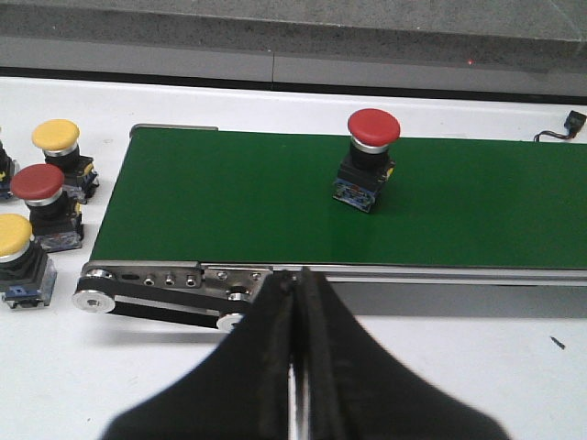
### For the red button at x=373, y=127, is its width over 1.9 inches?
(A) No
(B) Yes
(A)

### camera to the yellow button at x=56, y=135 distance pls
(A) 7.6 inches
(B) 15.4 inches
(B)

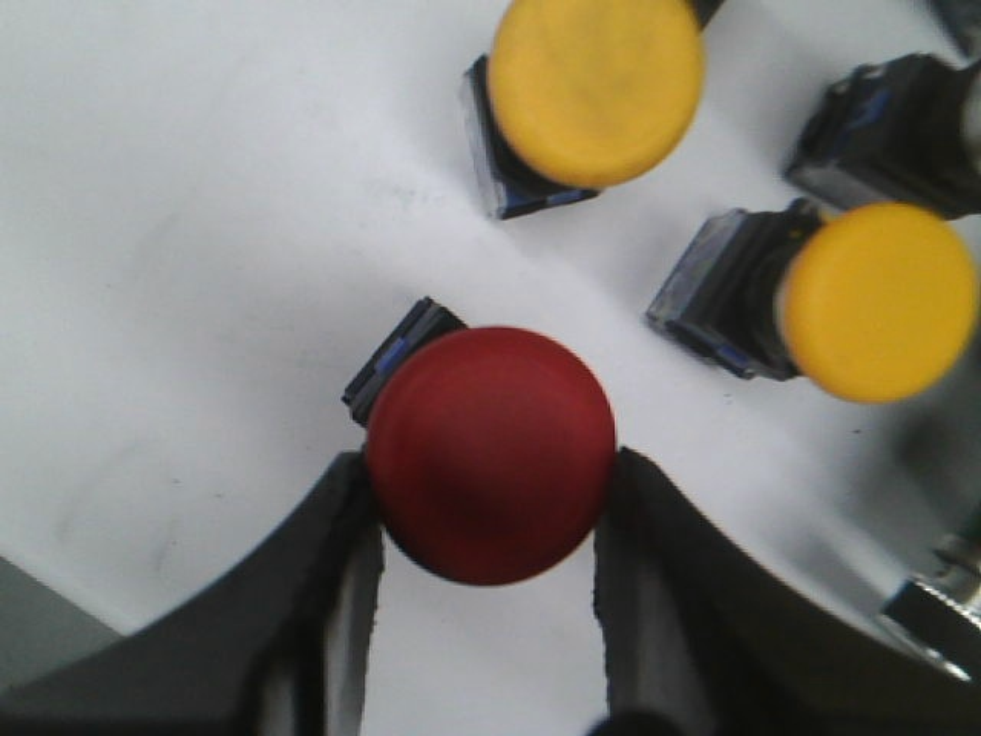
### camera to the red button at x=492, y=436 distance pls
(A) 2.1 inches
(B) 4.6 inches
(B)

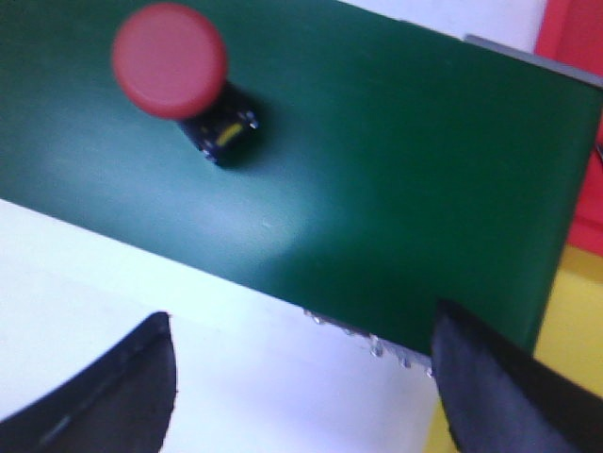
### camera to the red button at x=171, y=63 distance pls
(A) 3.0 inches
(B) 11.5 inches
(C) 1.5 inches
(D) 5.9 inches
(D)

